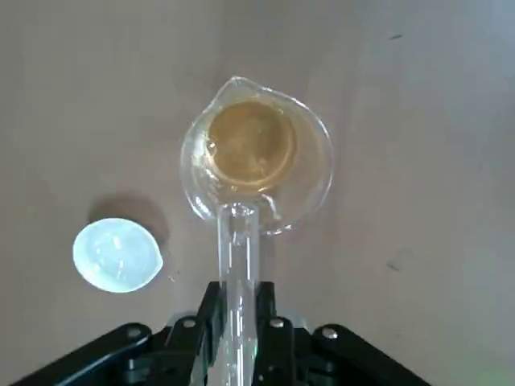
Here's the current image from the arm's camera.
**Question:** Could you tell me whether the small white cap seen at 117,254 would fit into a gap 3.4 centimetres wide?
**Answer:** No

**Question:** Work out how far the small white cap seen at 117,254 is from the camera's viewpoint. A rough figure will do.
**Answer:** 10 inches

